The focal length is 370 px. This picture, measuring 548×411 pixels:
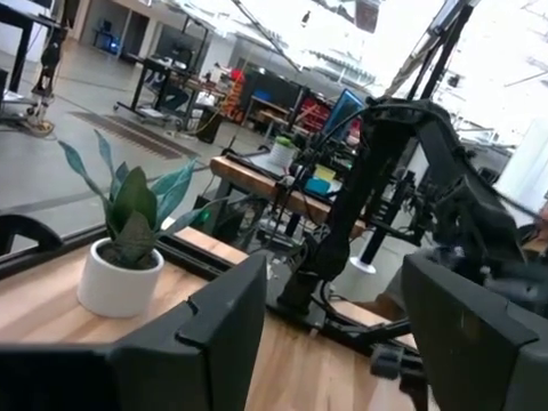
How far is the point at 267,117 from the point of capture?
16.502 feet

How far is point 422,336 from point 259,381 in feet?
1.544

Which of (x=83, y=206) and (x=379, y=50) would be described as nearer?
(x=83, y=206)

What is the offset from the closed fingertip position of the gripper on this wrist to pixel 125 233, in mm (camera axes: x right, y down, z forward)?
(-207, 16, 376)

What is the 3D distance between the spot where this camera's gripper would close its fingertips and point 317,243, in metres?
0.554

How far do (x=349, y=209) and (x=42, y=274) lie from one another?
475mm

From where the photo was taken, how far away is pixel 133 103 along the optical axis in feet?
18.394

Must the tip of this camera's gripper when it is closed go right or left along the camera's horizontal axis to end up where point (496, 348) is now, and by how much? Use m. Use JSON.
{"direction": "right", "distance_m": 0.019}

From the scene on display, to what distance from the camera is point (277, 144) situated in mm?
2233

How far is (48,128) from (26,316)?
401.4cm

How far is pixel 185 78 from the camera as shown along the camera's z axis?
17.257 ft

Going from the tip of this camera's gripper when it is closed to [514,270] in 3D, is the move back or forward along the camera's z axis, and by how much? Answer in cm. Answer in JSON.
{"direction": "forward", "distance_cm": 25.7}

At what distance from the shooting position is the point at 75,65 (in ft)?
18.644

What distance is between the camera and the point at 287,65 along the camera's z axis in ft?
16.473

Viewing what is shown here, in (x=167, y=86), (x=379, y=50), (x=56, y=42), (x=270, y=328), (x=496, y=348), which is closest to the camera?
(x=496, y=348)

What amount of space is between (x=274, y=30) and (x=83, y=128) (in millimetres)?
2680

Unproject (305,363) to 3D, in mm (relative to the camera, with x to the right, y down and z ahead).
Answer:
(50, 250, 578)

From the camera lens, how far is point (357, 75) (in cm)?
480.1

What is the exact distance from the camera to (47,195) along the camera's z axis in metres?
2.730

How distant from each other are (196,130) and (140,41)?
158.4 cm

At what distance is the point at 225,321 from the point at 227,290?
14 mm

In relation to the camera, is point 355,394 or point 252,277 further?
point 355,394

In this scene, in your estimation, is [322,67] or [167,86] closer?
[322,67]

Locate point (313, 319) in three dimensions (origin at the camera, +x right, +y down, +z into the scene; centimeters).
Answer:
(7.3, 20.6, 66.6)

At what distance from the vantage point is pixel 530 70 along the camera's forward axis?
4107mm

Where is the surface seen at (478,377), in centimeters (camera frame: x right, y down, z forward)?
(3.9, 3.2, 6.6)

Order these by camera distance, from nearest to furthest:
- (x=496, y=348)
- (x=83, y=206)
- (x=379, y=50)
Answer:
(x=496, y=348)
(x=83, y=206)
(x=379, y=50)
